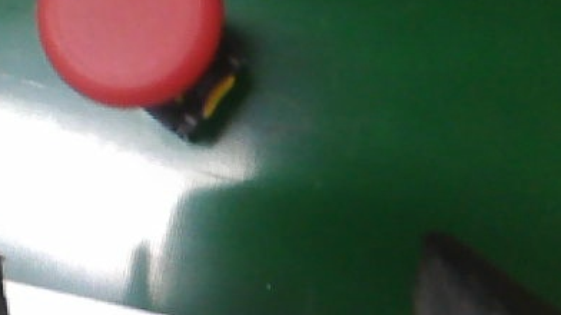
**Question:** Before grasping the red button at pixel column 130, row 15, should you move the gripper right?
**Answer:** Nope

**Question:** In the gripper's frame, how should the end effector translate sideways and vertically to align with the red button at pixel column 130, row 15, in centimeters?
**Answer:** Left 1.7 centimeters and up 4.0 centimeters

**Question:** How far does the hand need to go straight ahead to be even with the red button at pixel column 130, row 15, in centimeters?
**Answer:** 3.4 centimeters

